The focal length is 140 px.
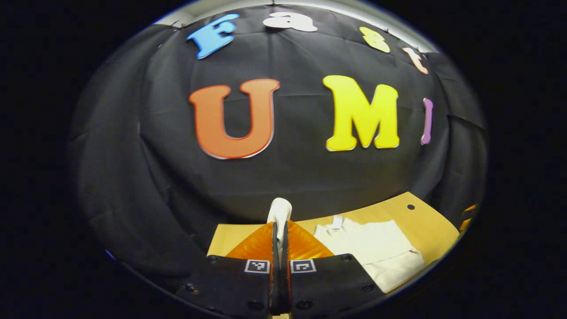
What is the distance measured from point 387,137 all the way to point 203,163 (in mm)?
689

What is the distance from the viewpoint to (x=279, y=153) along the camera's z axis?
0.442 metres

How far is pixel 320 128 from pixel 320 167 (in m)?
0.147

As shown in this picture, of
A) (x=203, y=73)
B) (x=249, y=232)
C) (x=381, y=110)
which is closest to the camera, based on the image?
(x=203, y=73)

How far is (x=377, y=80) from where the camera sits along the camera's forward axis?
0.366 m

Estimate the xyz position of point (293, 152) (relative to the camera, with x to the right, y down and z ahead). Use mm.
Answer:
(35, -34, 444)

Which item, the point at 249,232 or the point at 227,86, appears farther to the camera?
the point at 249,232

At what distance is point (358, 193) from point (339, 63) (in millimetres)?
583

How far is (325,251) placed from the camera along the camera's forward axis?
7.6 cm

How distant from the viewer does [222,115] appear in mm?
393

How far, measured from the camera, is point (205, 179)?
17.76 inches

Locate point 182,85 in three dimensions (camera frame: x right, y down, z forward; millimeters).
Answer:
(-357, -311, 336)

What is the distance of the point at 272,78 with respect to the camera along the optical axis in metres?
0.368

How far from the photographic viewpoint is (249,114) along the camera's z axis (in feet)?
1.314

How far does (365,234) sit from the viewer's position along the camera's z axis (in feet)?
1.307

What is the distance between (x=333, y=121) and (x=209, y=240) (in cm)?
81.9

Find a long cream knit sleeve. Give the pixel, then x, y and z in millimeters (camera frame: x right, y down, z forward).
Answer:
(281, 212), at (-2, 63, 146)

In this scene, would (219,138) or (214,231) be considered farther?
(214,231)
